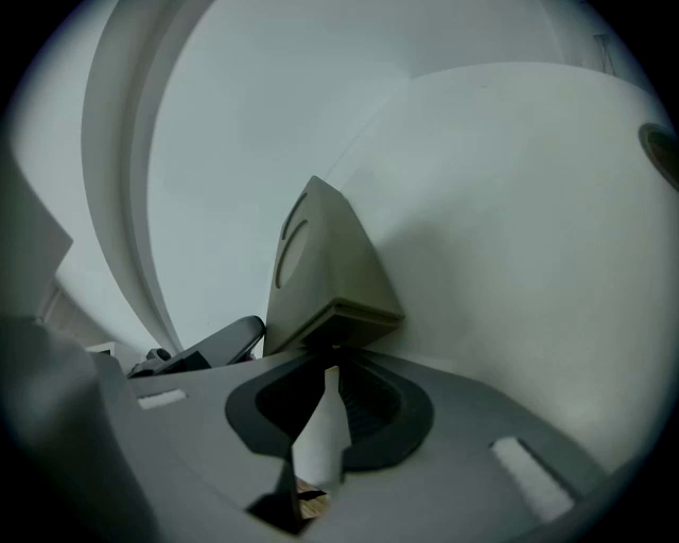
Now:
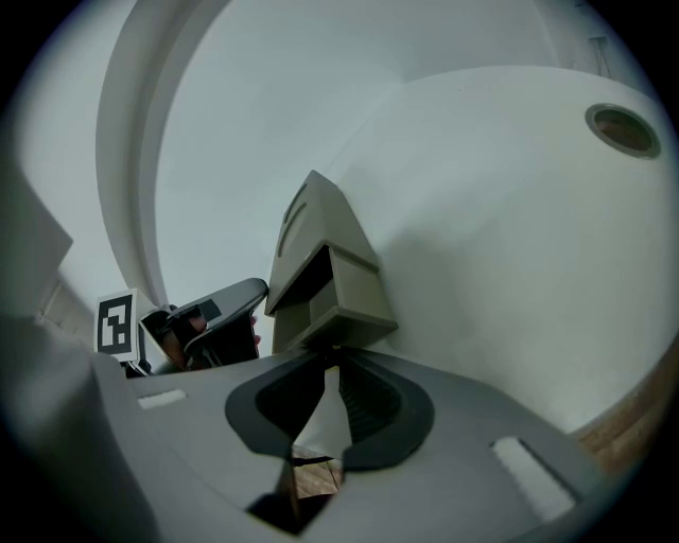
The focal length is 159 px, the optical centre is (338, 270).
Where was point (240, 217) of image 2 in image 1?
[236, 225]
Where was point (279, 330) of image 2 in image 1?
hidden
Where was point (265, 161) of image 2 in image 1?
[261, 165]
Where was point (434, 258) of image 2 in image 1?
[476, 310]
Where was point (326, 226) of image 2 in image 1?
[338, 269]
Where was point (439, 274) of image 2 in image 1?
[482, 332]
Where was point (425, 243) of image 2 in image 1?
[464, 287]
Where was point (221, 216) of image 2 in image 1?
[216, 224]
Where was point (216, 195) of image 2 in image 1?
[210, 202]
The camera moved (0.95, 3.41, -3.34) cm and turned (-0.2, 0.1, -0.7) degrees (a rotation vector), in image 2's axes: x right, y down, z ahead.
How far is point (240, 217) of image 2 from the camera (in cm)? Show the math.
Match in image 1: (236, 225)
Lens distortion: too large to triangulate
Estimated depth ≈ 53.0 cm
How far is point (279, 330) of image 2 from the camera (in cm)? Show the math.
Match in image 1: hidden, so can't triangulate
Estimated depth ≈ 15.7 cm
